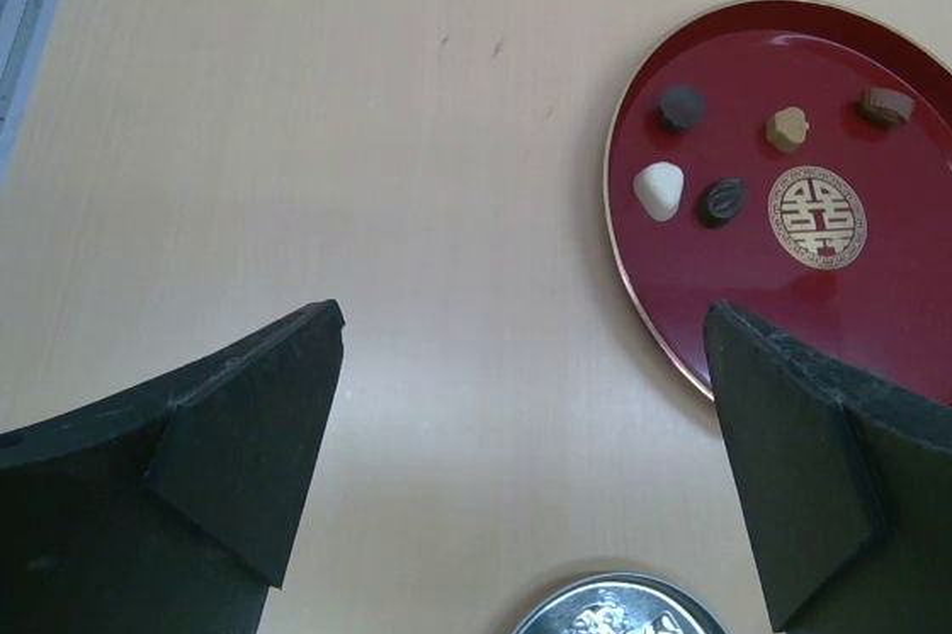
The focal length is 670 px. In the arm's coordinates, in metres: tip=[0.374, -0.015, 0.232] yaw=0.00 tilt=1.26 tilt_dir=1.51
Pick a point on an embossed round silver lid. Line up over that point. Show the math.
Embossed round silver lid: at (609, 605)
Going straight down, the gripper lands at: (458, 417)
Offset right in the picture ≈ 0.078 m
Offset up in the picture ≈ -0.090 m
Picture right, in the arm's axes = (cos(yaw), sin(yaw)) = (cos(0.00), sin(0.00)) = (1.000, 0.000)
Picture up, in the arm's axes = (-sin(yaw), cos(yaw)) = (0.000, 1.000)
Move = offset right × picture right + offset up × picture up = 0.078 × (1.000, 0.000) + (-0.090) × (0.000, 1.000) = (0.078, -0.090) m
Goal = tip + move = (0.374, -0.015) + (0.078, -0.090) = (0.452, -0.105) m
Distance to move = √(0.078² + (-0.090)²) = 0.119 m
Lined up before the move (within 0.02 m)? 0.119 ≥ 0.02, so no
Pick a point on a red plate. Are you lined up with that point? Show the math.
Red plate: at (935, 308)
Going straight down, the gripper lands at: (458, 417)
Offset right in the picture ≈ 0.302 m
Offset up in the picture ≈ 0.072 m
Picture right, in the arm's axes = (cos(yaw), sin(yaw)) = (cos(0.00), sin(0.00)) = (1.000, 0.000)
Picture up, in the arm's axes = (-sin(yaw), cos(yaw)) = (0.000, 1.000)
Move = offset right × picture right + offset up × picture up = 0.302 × (1.000, 0.000) + 0.072 × (0.000, 1.000) = (0.302, 0.072) m
Goal = tip + move = (0.374, -0.015) + (0.302, 0.072) = (0.676, 0.057) m
Distance to move = √(0.302² + 0.072²) = 0.310 m
Lined up (within 0.02 m)? 0.310 ≥ 0.02, so no
